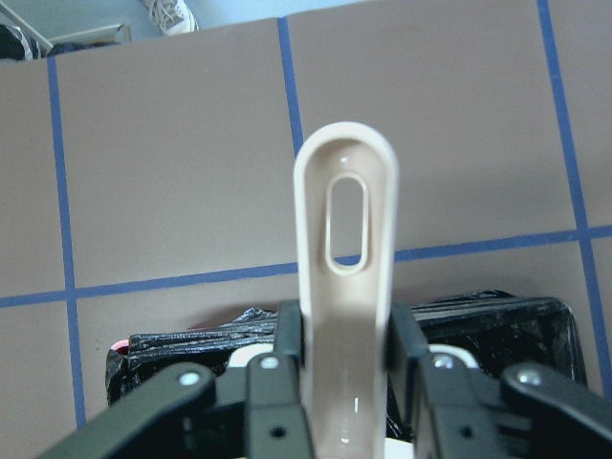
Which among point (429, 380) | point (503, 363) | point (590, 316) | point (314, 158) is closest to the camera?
point (429, 380)

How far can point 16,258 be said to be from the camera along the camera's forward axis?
1.403ft

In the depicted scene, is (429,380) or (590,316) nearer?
(429,380)

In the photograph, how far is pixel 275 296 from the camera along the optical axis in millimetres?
398

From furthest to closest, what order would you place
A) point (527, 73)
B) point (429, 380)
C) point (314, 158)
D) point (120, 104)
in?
point (120, 104) → point (527, 73) → point (314, 158) → point (429, 380)

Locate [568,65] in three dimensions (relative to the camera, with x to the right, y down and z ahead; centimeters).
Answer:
(23.3, -14.7, 39.7)

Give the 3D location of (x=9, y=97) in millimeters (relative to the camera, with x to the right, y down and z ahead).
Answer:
(-309, -135, 452)

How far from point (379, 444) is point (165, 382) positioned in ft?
0.303

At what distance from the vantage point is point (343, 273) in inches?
5.94

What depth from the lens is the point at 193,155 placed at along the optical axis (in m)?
0.423

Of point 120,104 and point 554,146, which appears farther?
point 120,104

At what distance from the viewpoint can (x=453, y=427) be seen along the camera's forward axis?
0.269 feet

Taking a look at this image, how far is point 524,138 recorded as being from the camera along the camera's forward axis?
39.3 cm

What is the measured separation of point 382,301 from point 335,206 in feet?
0.861

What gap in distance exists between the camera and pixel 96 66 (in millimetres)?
447

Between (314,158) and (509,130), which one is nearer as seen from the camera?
(314,158)

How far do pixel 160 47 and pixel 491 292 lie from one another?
39.0 centimetres

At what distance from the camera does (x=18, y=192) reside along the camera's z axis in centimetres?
43.6

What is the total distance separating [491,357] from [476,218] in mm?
132

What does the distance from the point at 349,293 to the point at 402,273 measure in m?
0.247

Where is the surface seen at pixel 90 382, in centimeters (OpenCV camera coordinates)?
(-20.2, 14.1, 40.6)

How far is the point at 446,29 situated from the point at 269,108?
0.181 meters

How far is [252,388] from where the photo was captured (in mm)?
96
